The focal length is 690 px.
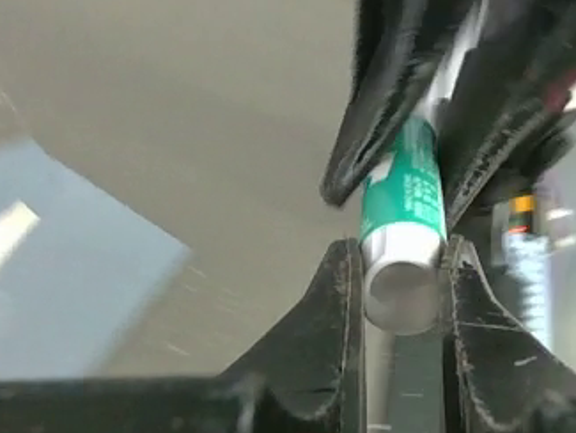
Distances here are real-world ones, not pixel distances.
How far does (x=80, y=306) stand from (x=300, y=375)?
0.391 metres

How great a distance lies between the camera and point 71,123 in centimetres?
52.9

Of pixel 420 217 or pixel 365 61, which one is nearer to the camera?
pixel 420 217

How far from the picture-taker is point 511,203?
532 mm

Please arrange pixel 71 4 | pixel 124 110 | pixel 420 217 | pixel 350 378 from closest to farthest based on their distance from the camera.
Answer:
pixel 350 378, pixel 420 217, pixel 124 110, pixel 71 4

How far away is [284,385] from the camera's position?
3.08 inches

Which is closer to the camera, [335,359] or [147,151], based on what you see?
[335,359]

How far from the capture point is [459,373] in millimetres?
82

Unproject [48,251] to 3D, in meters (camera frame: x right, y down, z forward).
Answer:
(-0.147, 0.021, 0.466)

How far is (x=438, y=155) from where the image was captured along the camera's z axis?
6.49 inches

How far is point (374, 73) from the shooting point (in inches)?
6.14

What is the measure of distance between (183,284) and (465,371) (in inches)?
15.92

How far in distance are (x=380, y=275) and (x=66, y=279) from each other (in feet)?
1.180

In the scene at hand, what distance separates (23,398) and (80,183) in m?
0.481

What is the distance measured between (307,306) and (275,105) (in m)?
0.495

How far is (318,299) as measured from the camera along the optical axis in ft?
0.357

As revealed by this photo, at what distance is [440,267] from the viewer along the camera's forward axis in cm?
12.8

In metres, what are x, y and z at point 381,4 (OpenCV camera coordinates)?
(0.023, -0.052, 0.167)

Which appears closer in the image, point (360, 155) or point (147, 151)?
point (360, 155)

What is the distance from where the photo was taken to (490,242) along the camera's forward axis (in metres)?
0.541

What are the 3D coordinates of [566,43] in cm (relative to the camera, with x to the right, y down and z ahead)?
(5.7, -3.5, 13.3)

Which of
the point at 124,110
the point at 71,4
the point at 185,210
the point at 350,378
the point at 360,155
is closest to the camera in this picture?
the point at 350,378

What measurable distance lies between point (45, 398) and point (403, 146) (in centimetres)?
13.5
